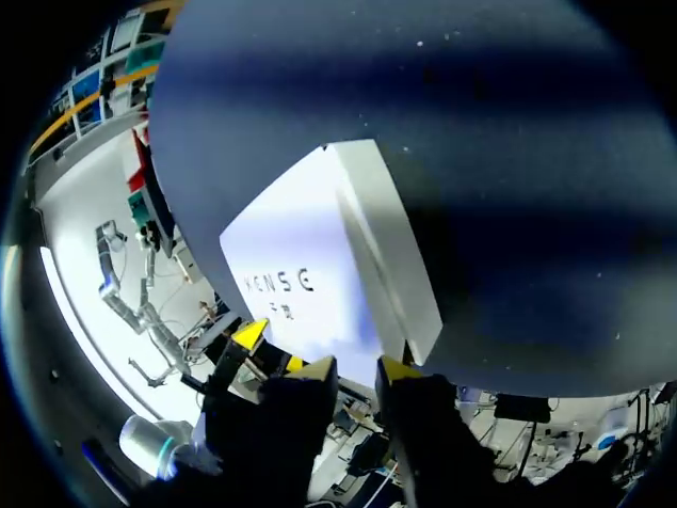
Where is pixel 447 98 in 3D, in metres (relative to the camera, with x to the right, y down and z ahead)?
(0.051, -0.078, 0.080)

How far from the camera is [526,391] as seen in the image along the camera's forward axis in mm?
124

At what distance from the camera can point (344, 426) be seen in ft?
8.596

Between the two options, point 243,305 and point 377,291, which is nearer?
point 377,291

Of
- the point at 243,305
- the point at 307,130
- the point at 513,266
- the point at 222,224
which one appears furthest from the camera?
the point at 243,305

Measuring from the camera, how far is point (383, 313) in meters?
0.115

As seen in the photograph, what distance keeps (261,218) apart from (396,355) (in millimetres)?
127

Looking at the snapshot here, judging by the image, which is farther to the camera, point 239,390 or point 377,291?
point 239,390

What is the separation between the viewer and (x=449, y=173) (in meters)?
0.101

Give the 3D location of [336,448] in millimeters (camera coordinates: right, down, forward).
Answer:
(-115, 3647, 3033)

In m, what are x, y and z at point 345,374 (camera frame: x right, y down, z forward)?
(0.005, 0.088, 0.148)

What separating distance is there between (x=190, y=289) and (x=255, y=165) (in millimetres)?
2939

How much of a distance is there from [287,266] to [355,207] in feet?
0.222

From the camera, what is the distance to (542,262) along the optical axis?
0.085 meters

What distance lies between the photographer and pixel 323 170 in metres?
0.099

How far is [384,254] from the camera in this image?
11.2 centimetres

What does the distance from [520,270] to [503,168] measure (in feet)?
0.196

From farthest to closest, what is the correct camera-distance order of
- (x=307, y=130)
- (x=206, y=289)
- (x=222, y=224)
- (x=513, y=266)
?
(x=206, y=289) → (x=222, y=224) → (x=307, y=130) → (x=513, y=266)

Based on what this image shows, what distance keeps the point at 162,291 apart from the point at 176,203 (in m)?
2.501

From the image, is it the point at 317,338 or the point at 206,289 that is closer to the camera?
the point at 317,338

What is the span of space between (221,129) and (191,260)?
8.820 ft

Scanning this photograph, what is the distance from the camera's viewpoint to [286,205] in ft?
0.414

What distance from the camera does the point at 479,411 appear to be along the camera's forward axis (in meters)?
0.740
